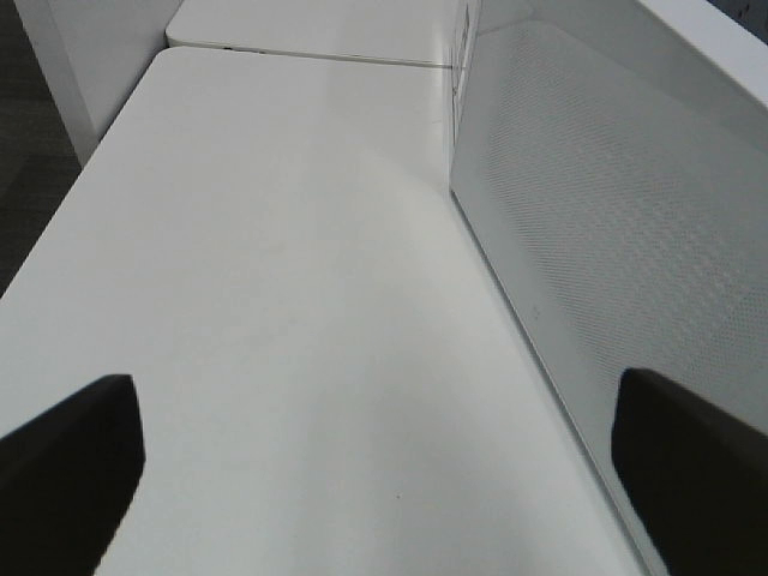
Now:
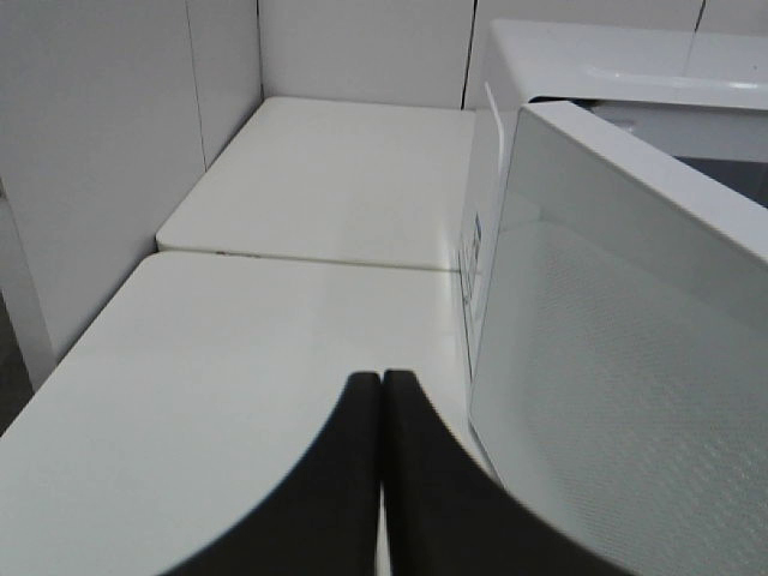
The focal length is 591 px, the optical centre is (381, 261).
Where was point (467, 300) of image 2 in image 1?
[455, 91]
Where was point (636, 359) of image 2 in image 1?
[570, 104]
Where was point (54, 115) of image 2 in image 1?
out of view
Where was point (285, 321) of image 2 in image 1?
[292, 110]
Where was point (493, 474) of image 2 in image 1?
[467, 226]
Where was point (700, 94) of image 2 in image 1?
out of view
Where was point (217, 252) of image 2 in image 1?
[225, 48]
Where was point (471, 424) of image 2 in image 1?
[452, 191]
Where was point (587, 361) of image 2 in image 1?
[538, 115]
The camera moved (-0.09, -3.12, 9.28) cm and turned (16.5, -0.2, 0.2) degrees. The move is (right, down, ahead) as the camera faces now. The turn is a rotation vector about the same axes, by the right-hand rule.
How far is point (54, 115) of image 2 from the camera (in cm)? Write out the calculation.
Same point in image 1: out of view, so can't triangulate
Depth ≈ 49.9 cm
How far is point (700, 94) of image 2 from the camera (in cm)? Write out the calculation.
Same point in image 1: out of view, so can't triangulate
Depth ≈ 35.2 cm
